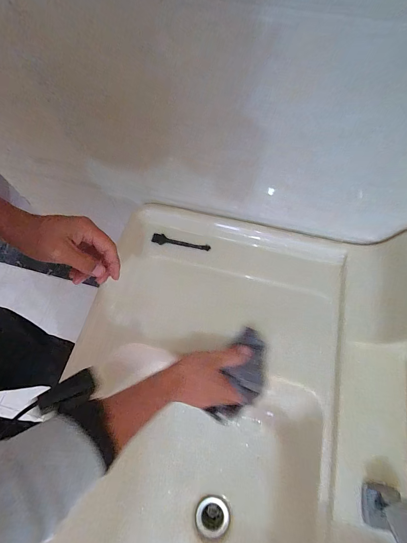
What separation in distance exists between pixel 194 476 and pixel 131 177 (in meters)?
0.57

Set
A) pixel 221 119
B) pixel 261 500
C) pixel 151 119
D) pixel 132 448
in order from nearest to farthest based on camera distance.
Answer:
1. pixel 221 119
2. pixel 151 119
3. pixel 261 500
4. pixel 132 448

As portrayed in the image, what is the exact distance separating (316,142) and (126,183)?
0.33 m

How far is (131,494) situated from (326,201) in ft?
2.05

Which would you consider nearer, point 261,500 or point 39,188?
point 261,500

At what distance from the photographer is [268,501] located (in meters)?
0.48

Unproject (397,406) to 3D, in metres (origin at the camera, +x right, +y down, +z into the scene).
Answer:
(0.270, 0.189, 0.376)

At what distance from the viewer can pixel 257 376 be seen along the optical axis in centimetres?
40.7

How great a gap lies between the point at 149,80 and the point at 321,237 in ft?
1.21

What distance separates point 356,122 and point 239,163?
0.487 feet

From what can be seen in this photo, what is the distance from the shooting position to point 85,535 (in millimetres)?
480

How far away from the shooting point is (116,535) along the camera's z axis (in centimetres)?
48.5

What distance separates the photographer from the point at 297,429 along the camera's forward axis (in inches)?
19.19

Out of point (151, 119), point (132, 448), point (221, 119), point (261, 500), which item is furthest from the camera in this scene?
point (132, 448)

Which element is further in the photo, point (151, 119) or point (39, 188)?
point (39, 188)

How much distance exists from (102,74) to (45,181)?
299 millimetres

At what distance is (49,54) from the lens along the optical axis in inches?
13.18

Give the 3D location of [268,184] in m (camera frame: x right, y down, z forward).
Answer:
(0.100, -0.132, 0.412)

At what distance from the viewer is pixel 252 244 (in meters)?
0.50

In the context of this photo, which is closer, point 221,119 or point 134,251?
point 221,119

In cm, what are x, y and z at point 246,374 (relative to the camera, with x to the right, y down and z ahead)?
(6.5, 15.5, 40.4)

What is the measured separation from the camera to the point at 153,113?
1.215ft

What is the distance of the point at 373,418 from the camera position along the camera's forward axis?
1.253ft
